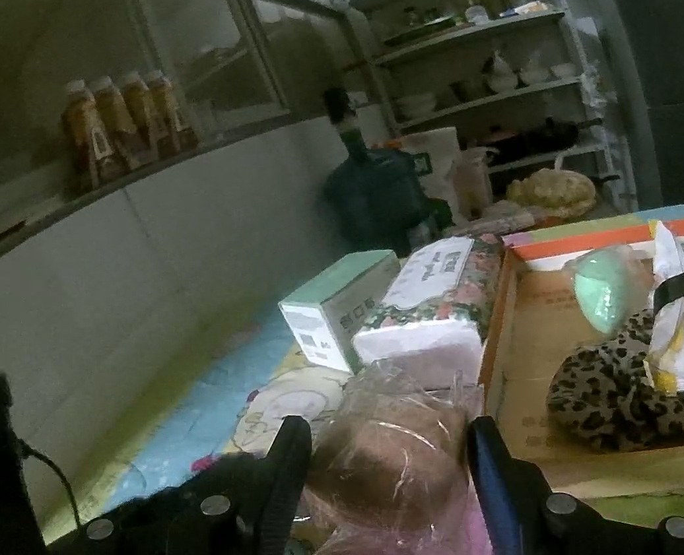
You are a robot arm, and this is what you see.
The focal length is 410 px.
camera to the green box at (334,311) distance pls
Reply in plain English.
About 30.5 cm from the camera.
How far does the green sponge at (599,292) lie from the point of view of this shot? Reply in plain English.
Around 21.6 cm.
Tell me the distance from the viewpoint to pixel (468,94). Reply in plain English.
That's 181.3 cm.
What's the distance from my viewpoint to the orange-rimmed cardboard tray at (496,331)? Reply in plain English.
24.3 cm, roughly.
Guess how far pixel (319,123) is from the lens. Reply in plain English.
Close to 123.1 cm.
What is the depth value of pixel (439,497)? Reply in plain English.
The camera is 9.8 cm from pixel (439,497).
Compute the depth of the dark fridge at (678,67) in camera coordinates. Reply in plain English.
It's 112.3 cm away.
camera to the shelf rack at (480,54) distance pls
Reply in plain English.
It's about 180.9 cm away.
